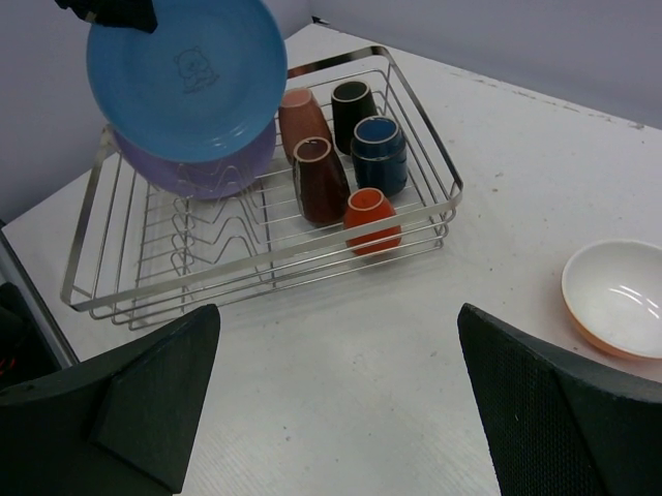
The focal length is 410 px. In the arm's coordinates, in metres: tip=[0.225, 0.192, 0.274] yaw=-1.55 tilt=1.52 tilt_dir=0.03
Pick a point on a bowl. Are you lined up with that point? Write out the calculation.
Bowl: pixel (612, 278)
Spot straight below the gripper: (392, 451)
Error right in the picture ≈ 0.224 m
Error up in the picture ≈ 0.138 m
Picture right, in the arm's axes = (cos(yaw), sin(yaw)) = (cos(-1.55), sin(-1.55)) = (0.021, -1.000)
Picture up, in the arm's axes = (-sin(yaw), cos(yaw)) = (1.000, 0.021)
Move = error right × picture right + error up × picture up = 0.224 × (0.021, -1.000) + 0.138 × (1.000, 0.021) = (0.143, -0.221) m
New position = tip + move = (0.225, 0.192) + (0.143, -0.221) = (0.368, -0.029) m
Length of the move = √(0.143² + (-0.221)²) = 0.263 m
Lined up (within 0.02 m)? 0.263 ≥ 0.02, so no
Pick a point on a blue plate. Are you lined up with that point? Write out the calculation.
Blue plate: pixel (191, 90)
Spot straight below the gripper: (392, 451)
Error right in the picture ≈ -0.177 m
Error up in the picture ≈ 0.328 m
Picture right, in the arm's axes = (cos(yaw), sin(yaw)) = (cos(-1.55), sin(-1.55)) = (0.021, -1.000)
Picture up, in the arm's axes = (-sin(yaw), cos(yaw)) = (1.000, 0.021)
Move = error right × picture right + error up × picture up = -0.177 × (0.021, -1.000) + 0.328 × (1.000, 0.021) = (0.324, 0.184) m
New position = tip + move = (0.225, 0.192) + (0.324, 0.184) = (0.549, 0.376) m
Length of the move = √(0.324² + 0.184²) = 0.373 m
Lined up (within 0.02 m)? 0.373 ≥ 0.02, so no
